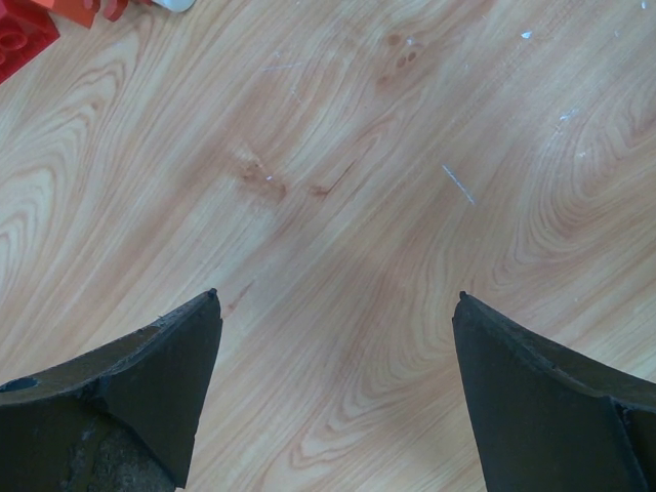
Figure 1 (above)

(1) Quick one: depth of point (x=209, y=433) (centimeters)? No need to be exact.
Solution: 25 centimeters.
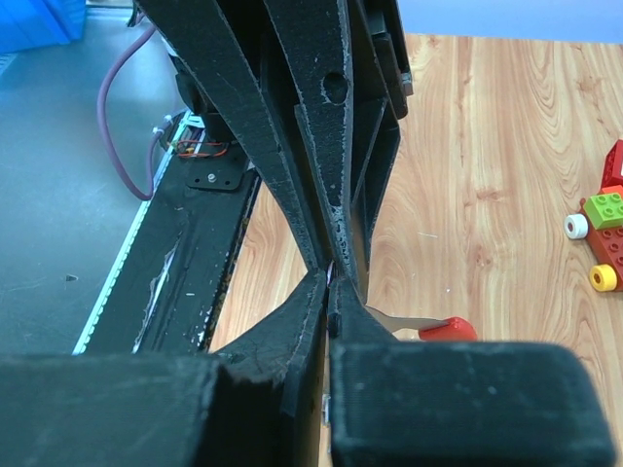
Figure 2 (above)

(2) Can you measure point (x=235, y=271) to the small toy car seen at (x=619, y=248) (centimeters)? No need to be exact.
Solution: About 41 centimeters, straight-line.
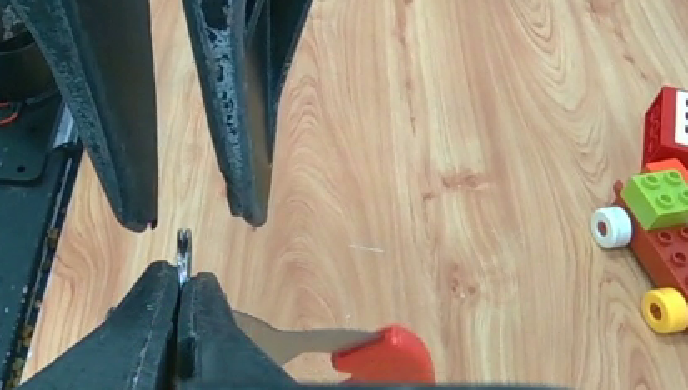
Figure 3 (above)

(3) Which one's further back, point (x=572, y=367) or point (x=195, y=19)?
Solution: It would be point (x=572, y=367).
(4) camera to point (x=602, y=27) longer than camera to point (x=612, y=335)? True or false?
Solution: True.
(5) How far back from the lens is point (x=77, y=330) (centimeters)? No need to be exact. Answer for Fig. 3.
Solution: Point (x=77, y=330) sits about 43 centimeters away.
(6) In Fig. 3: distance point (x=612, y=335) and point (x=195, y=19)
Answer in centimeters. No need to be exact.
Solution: About 43 centimeters apart.
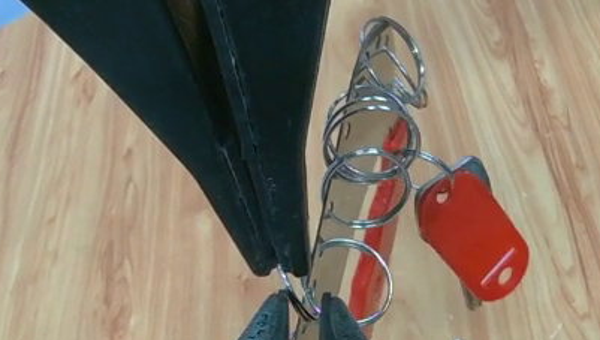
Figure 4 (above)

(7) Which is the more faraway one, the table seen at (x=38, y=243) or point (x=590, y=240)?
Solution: The table seen at (x=38, y=243) is further.
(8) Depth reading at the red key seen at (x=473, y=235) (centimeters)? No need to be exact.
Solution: Depth: 18 centimeters.
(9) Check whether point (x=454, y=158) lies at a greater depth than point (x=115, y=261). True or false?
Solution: False.
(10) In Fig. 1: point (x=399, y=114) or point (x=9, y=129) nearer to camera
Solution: Point (x=399, y=114) is the nearer one.
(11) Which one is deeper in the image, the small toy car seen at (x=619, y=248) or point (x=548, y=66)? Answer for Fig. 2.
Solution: It would be point (x=548, y=66).
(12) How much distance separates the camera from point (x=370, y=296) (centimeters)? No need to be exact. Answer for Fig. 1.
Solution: About 22 centimeters from the camera.
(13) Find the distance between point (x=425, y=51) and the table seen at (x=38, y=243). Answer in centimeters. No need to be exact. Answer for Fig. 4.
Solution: They're about 34 centimeters apart.
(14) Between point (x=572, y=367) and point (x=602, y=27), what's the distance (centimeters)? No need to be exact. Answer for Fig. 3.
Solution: Straight line: 34 centimeters.
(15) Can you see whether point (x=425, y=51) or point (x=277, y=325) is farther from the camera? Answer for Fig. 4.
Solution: Point (x=425, y=51), it's more distant.
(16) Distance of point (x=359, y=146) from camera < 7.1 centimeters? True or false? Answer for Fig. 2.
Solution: False.
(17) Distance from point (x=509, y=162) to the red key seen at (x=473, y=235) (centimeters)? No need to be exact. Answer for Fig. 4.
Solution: Roughly 20 centimeters.
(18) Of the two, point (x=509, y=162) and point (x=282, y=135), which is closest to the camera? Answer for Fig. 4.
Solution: Going with point (x=282, y=135).
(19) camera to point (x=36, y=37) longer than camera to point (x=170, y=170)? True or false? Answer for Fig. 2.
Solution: True.
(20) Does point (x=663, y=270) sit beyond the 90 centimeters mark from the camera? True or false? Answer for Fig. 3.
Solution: False.
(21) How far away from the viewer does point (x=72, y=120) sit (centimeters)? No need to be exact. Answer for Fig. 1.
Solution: 24 centimeters from the camera.
